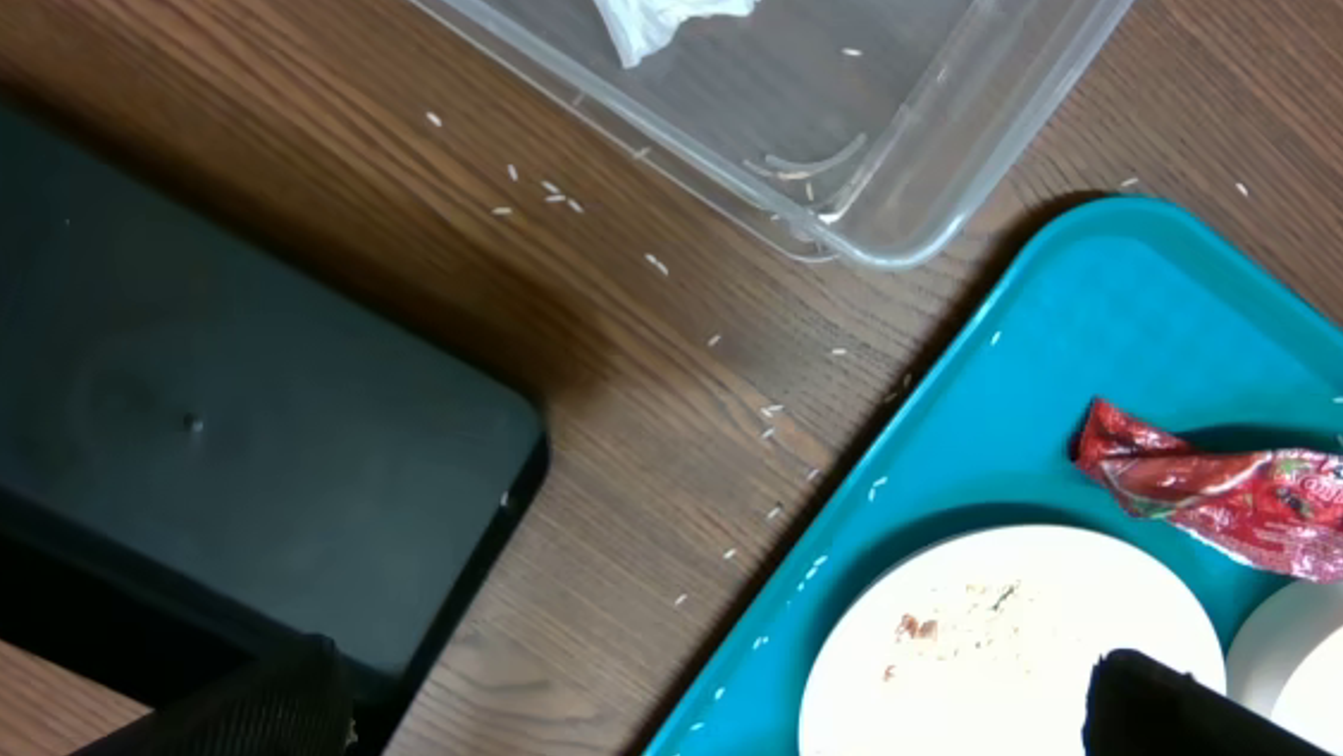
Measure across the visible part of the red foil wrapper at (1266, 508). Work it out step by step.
True size: about 4.8 cm
Edge pixels: (1254, 565), (1279, 451)
Apparent size = sqrt((1279 - 1254)^2 + (565 - 451)^2) = 117 px
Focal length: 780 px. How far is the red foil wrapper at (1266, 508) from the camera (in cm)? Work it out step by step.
Distance = focal length * true size / apparent size = 780 * 4.8 / 117 = 32.0 cm
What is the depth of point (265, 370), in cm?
30.7
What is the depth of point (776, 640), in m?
0.344
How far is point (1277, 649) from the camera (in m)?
0.319
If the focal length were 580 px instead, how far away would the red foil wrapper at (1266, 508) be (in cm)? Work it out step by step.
Distance = focal length * true size / apparent size = 580 * 4.8 / 117 = 23.8 cm
